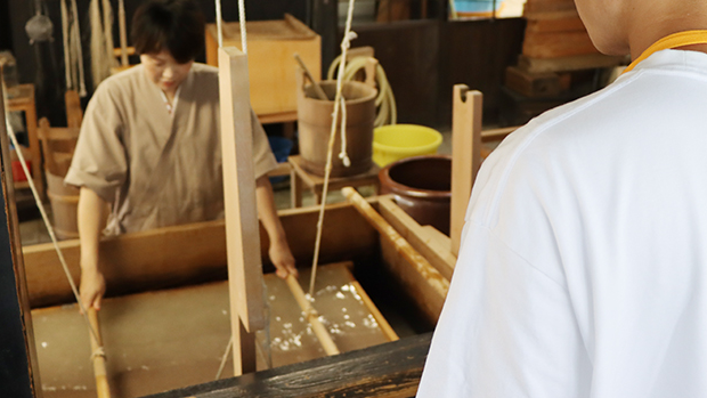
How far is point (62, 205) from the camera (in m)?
3.912
